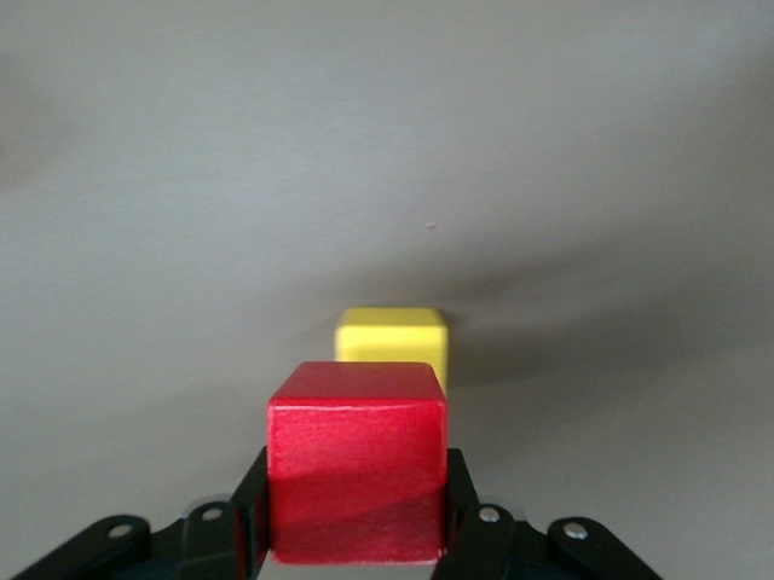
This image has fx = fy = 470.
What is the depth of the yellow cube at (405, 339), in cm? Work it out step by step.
Real span ≈ 5.5 cm
Endpoints: (340, 321), (447, 351)
Span in the image = sqrt((447 - 340)^2 + (351 - 321)^2) = 111 px
Distance = focal length * real span / span in the image = 470 * 5.5 / 111 = 23.3 cm
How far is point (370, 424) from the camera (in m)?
0.132
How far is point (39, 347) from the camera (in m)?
0.265
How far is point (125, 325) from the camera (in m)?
0.264
